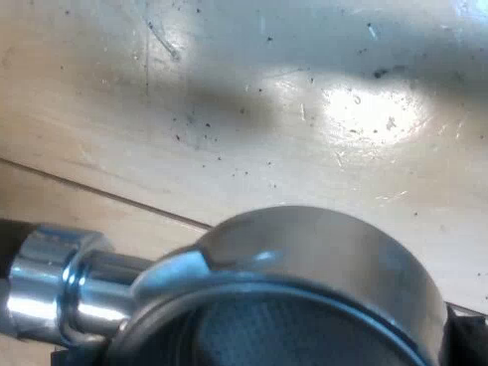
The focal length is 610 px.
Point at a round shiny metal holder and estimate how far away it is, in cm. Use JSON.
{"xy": [281, 352], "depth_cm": 12.1}
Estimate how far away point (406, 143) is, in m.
0.219
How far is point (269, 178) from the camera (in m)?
0.249
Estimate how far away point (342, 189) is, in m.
0.237
